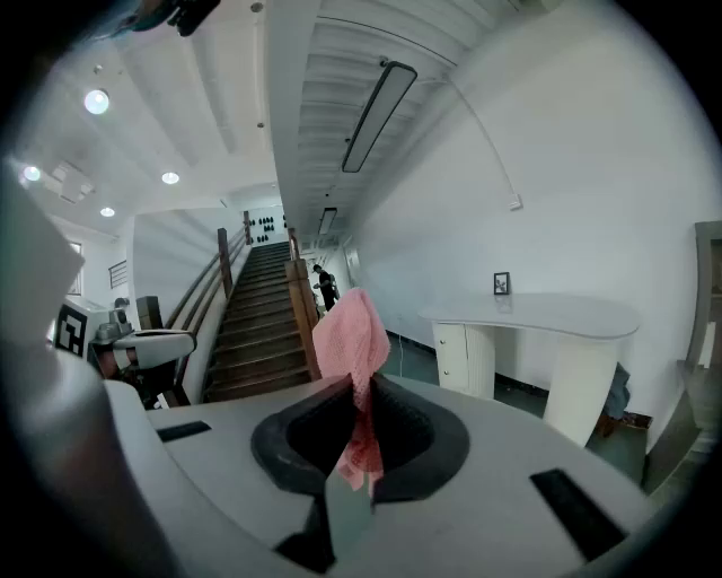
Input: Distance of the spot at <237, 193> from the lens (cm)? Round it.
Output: 278 cm
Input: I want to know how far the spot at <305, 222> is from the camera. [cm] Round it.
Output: 351 cm
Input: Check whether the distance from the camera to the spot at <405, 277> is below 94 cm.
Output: no
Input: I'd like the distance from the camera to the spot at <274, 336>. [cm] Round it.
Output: 207 cm
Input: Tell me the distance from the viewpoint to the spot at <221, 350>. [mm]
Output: 1787 mm
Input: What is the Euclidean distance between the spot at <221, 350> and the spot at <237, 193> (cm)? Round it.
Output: 308 cm
